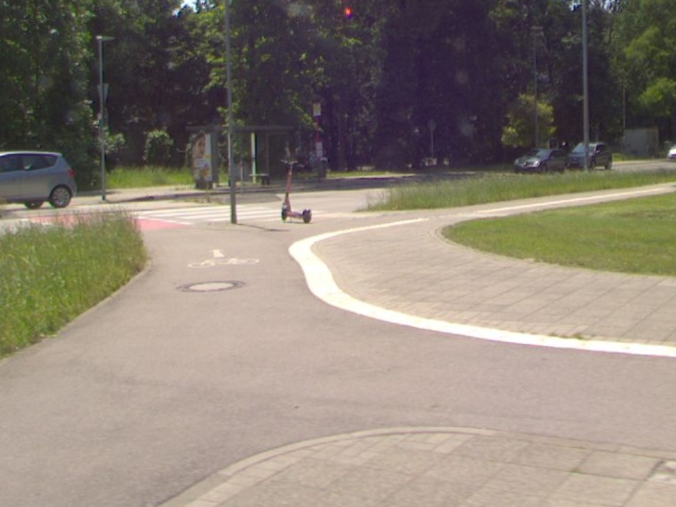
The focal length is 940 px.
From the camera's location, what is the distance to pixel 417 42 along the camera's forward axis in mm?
58318

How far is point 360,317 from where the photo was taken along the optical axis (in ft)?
25.8

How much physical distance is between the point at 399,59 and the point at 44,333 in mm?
45962

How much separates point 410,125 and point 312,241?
39.7 meters

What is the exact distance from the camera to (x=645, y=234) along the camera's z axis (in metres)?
12.7

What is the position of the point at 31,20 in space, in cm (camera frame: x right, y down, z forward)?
(-1258, -925, 3851)

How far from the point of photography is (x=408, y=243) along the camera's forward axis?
13333 millimetres

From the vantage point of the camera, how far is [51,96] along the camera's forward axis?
130 ft

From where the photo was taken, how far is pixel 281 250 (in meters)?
13.4

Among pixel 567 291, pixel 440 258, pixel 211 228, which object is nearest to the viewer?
pixel 567 291

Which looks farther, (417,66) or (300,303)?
(417,66)

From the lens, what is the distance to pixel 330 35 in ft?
157

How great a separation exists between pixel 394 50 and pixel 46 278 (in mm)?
45258

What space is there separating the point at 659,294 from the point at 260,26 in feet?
136

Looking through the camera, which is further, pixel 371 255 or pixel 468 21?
pixel 468 21

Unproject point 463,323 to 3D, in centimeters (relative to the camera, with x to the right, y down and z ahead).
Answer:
(100, 52, 743)

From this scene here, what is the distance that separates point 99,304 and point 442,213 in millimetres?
11755

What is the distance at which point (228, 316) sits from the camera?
8.27m

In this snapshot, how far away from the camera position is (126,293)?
32.4 ft

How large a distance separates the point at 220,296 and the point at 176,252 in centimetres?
456

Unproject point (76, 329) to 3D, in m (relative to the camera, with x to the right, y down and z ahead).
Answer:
(-2.16, 0.59, 8.01)

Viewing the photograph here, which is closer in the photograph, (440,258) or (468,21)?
(440,258)

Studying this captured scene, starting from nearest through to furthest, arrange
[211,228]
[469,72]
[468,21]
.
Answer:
[211,228]
[468,21]
[469,72]
